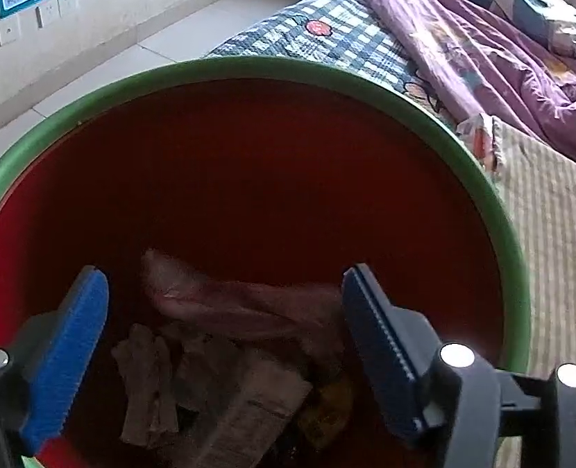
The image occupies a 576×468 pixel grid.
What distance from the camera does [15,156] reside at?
0.15 m

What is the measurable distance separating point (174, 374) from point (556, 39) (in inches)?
63.49

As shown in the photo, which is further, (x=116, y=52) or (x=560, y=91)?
(x=116, y=52)

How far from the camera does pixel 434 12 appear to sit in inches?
47.82

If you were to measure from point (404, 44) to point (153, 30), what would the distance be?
1.20 m

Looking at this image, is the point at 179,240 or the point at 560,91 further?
the point at 560,91

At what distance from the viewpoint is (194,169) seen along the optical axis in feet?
0.80

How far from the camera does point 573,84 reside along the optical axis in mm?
1123

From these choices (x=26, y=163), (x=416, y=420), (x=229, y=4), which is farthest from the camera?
(x=229, y=4)

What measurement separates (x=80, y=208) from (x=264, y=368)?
0.463 ft

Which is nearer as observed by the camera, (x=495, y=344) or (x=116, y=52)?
(x=495, y=344)

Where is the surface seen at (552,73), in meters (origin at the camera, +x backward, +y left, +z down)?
(-1.181, -0.928, -0.492)

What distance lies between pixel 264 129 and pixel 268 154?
1.6 centimetres

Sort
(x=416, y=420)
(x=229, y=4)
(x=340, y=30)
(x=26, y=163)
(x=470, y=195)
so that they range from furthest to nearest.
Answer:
(x=229, y=4) > (x=340, y=30) > (x=470, y=195) > (x=26, y=163) > (x=416, y=420)

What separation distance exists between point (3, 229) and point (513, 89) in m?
1.19

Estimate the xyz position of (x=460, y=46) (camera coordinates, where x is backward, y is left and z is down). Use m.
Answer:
(-1.108, -0.530, -0.526)

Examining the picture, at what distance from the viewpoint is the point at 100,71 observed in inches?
59.45

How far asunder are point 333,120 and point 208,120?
0.07 m

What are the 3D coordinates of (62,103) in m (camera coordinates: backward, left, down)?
(-1.366, 0.828, -0.466)

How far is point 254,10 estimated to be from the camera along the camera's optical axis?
204.0 centimetres

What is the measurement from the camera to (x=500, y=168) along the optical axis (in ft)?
1.00

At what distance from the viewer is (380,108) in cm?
22.0

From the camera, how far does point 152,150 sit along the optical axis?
225 mm
